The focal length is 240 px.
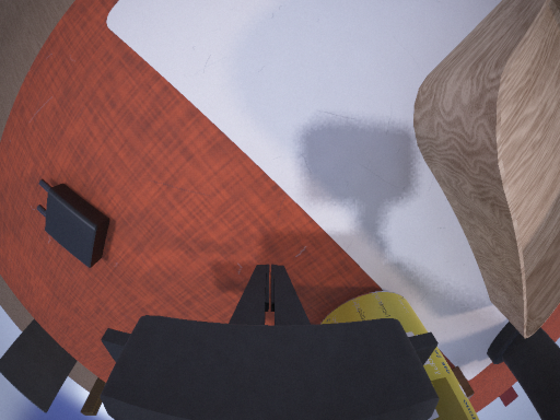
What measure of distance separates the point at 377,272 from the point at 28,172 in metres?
0.238

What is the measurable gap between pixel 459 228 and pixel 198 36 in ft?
0.574

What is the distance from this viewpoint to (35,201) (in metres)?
0.104

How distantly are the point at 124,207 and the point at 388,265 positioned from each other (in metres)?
0.149

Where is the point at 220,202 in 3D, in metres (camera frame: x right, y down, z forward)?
(-0.028, -0.003, 0.109)

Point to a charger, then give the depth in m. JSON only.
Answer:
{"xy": [74, 223], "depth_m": 0.094}

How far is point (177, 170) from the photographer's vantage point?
0.103 meters

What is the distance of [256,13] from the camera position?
79 mm

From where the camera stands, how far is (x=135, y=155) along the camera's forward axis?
0.099 m

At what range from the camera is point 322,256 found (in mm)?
120

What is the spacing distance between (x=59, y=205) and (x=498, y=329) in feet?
1.326

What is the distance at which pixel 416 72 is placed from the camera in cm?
8.9

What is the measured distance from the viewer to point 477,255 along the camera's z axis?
118 millimetres

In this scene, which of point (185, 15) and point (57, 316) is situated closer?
point (185, 15)

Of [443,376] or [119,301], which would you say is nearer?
[443,376]

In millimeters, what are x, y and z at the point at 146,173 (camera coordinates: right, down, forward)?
(-65, -18, 102)

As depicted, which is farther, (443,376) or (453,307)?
(453,307)

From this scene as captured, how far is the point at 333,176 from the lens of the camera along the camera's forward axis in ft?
0.346
